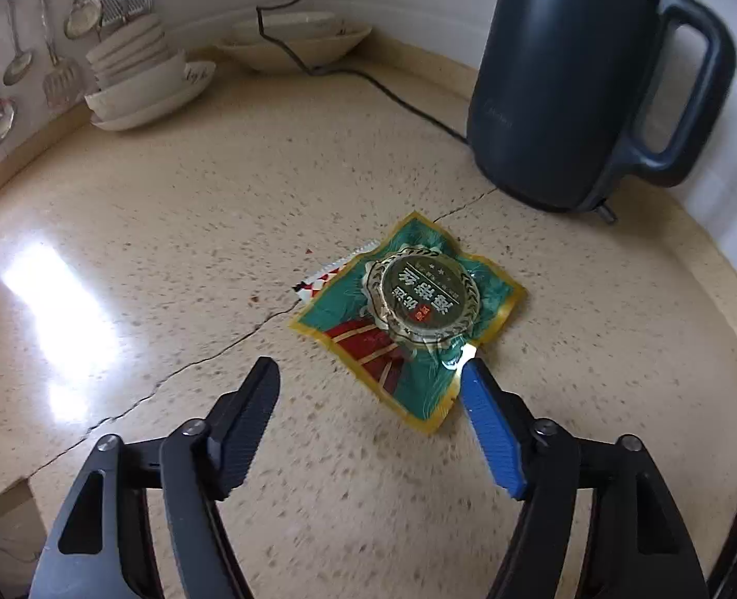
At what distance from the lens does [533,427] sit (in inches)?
2.91

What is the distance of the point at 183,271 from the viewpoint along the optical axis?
18.1cm

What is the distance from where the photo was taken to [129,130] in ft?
0.97

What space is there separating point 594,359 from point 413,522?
0.14 meters

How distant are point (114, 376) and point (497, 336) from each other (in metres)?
0.22

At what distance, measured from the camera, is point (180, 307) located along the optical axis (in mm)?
168

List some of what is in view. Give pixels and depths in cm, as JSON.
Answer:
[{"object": "green snack wrapper", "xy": [414, 310], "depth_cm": 16.9}, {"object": "dark kettle", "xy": [575, 77], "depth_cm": 13.5}]

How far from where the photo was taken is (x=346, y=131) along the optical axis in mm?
281

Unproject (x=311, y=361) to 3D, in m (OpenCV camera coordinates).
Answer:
(-0.029, 0.031, 0.157)

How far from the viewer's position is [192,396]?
141 mm

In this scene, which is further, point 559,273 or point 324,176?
point 324,176

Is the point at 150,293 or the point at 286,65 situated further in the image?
the point at 286,65

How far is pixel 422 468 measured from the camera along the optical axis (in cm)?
13.1

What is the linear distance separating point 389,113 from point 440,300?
247 mm

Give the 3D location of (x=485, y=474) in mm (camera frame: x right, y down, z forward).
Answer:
(55, 84, 129)

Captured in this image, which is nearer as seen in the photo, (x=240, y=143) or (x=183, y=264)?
(x=183, y=264)

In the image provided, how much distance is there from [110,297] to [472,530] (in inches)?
9.95

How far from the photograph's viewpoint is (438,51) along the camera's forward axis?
0.35m
